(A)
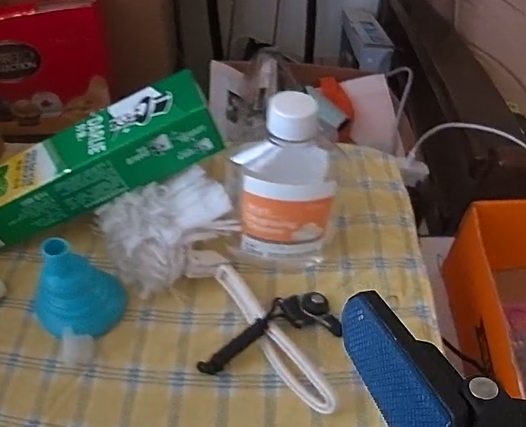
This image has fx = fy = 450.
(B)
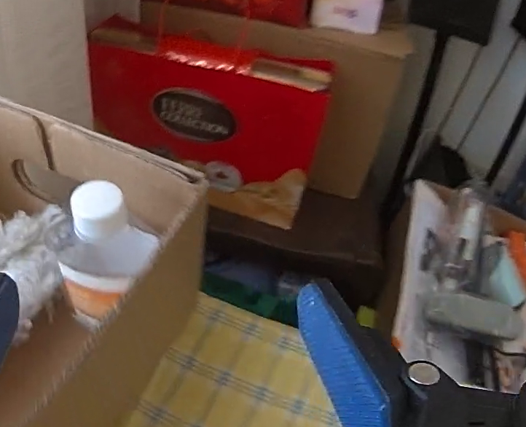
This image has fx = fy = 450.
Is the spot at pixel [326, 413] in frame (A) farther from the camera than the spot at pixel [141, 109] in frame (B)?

No

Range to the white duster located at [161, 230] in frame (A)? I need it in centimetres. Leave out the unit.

30.1

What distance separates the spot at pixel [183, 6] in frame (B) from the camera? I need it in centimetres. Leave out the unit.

54.3

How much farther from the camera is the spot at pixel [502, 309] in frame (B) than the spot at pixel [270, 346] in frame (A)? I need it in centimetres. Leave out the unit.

25.6

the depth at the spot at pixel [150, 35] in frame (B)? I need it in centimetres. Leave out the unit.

53.7

